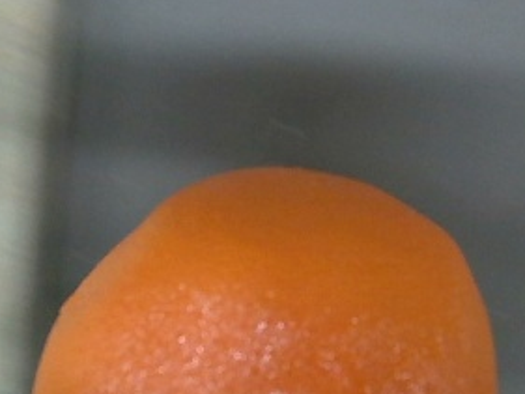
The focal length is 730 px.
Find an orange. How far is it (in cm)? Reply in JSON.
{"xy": [281, 346], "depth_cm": 9.8}
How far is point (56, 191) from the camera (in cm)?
21.9
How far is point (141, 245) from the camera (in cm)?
11.3
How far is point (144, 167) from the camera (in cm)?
21.9
